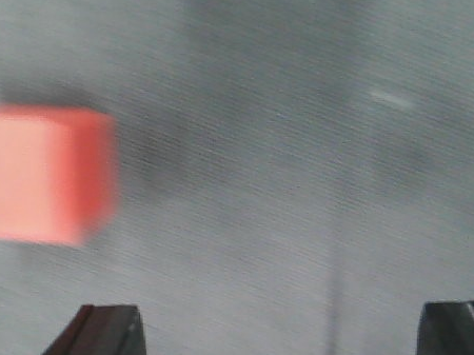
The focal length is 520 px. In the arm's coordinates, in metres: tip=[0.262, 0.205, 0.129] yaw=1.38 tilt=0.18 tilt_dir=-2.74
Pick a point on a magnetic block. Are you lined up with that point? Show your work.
Magnetic block: pixel (27, 172)
Where the gripper would land: (290, 244)
Offset right in the image ≈ -0.077 m
Offset up in the image ≈ 0.027 m
Image right, in the arm's axes = (cos(yaw), sin(yaw)) = (cos(1.38), sin(1.38)) = (0.190, 0.982)
Image up, in the arm's axes = (-sin(yaw), cos(yaw)) = (-0.982, 0.190)
Move = offset right × image right + offset up × image up = -0.077 × (0.190, 0.982) + 0.027 × (-0.982, 0.190) = (-0.041, -0.070) m
Goal = tip + move = (0.262, 0.205) + (-0.041, -0.070) = (0.221, 0.135) m
Length of the move = √((-0.041)² + (-0.070)²) = 0.081 m
Lined up (within 0.02 m)? 0.081 ≥ 0.02, so no
